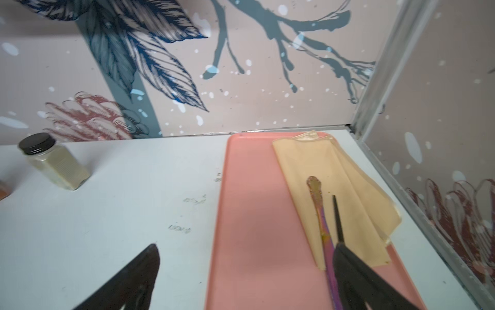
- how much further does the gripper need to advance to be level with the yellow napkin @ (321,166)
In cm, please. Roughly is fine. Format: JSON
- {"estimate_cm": 26}
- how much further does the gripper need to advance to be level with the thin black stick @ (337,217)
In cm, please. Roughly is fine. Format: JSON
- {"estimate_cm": 16}
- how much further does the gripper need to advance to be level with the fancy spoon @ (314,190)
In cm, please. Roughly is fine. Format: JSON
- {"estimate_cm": 21}
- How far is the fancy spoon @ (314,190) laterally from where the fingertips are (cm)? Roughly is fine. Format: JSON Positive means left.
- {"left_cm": -13}
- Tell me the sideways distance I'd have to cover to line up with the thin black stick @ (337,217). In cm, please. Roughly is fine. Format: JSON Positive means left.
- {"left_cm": -15}
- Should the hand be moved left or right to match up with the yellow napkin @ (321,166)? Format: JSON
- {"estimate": "right"}
